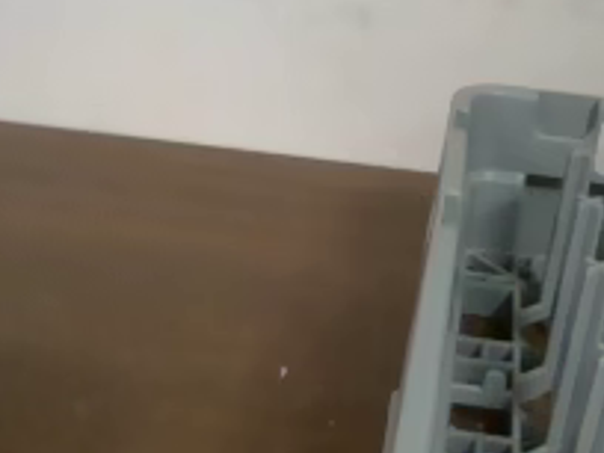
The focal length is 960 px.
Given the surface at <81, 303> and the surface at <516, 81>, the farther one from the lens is the surface at <516, 81>.
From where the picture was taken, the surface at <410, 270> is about 50.9 centimeters away.
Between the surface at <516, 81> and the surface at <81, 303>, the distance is 29.2 centimeters.
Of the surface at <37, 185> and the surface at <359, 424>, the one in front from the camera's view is the surface at <359, 424>.
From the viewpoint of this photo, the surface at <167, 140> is 64.6 centimeters away.
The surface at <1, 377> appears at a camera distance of 41.1 centimeters.
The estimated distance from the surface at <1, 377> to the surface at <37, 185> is 19.3 centimeters.
